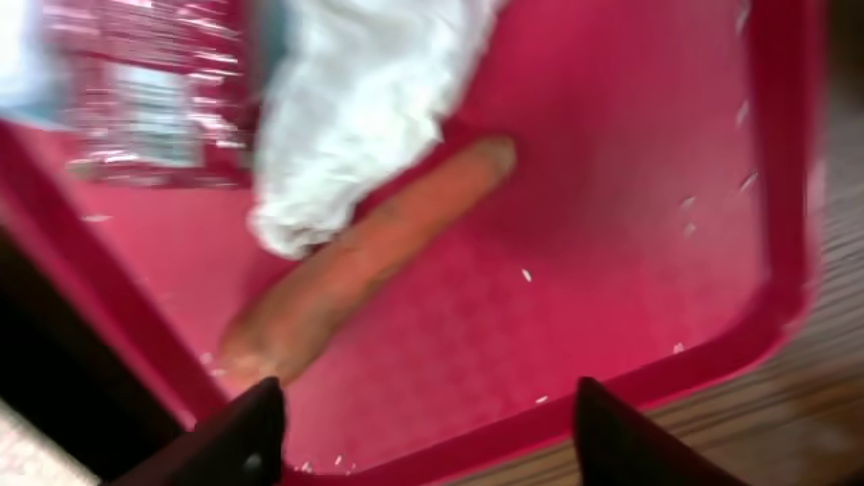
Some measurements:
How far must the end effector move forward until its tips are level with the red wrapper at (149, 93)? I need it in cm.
5.5

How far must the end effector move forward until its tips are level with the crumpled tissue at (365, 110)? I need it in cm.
7.6

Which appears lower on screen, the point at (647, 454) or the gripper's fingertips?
the point at (647, 454)

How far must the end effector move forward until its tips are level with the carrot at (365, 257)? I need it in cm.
7.2

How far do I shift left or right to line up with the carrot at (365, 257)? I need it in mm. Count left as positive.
24

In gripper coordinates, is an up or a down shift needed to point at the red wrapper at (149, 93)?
up

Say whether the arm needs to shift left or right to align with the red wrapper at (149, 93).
left

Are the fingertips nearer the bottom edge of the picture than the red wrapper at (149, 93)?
yes

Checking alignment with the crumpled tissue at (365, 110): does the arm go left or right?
left

